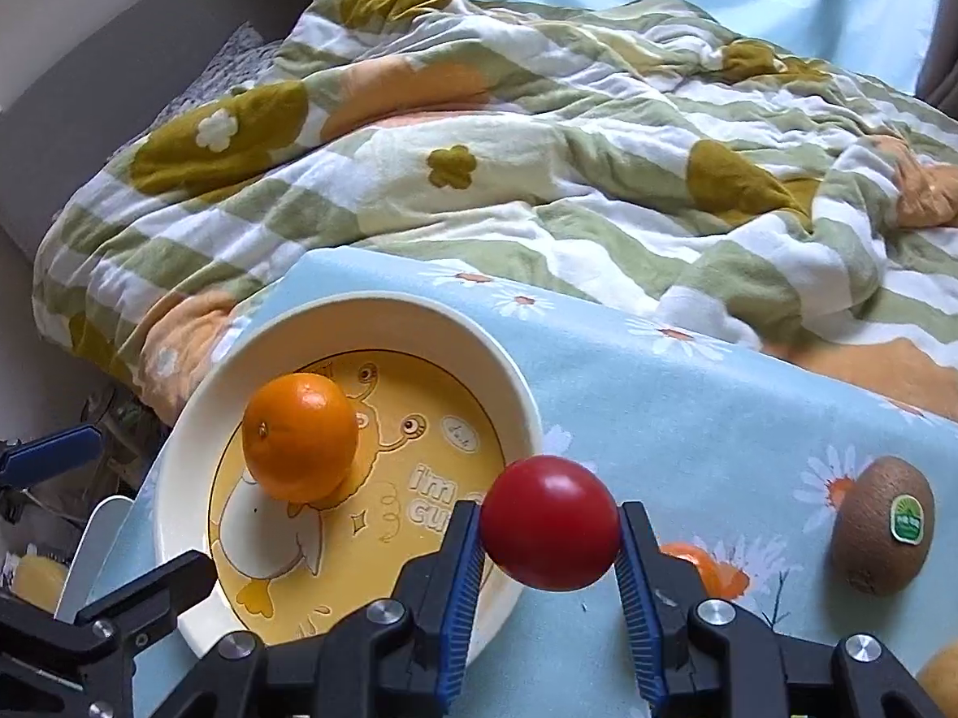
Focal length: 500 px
When the kiwi is dragged toward the photo's centre, which side of it leads, right or left?
a) left
b) right
a)
To put the kiwi at the image centre by sliding the object itself, should it move left or right?
a) right
b) left
b)
If x runs from the photo's left edge rightward, is the orange at <297, 426>'s x minus the tomato at <550, 521>'s x negative?
a) no
b) yes
b)
If you moved straight from the lens to each object at the same pace, which trip, to the tomato at <550, 521> or the kiwi, would be quicker?
a) the tomato
b) the kiwi
a)
Someone behind the camera has a finger on the orange at <297, 426>. Should I tell them to slide it left or right to reach the tomato at <550, 521>?
a) right
b) left
a)
